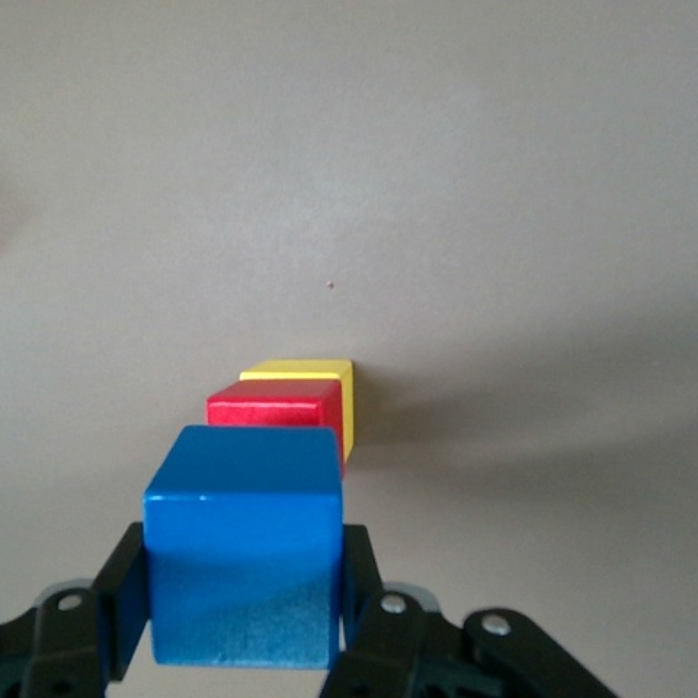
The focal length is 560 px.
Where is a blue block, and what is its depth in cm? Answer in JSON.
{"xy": [245, 500], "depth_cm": 13.1}
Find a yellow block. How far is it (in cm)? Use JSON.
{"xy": [277, 367], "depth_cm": 29.1}
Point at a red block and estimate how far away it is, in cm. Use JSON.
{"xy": [250, 403], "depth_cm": 20.0}
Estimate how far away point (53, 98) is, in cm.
33.5
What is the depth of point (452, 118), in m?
0.283
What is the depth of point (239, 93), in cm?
30.8
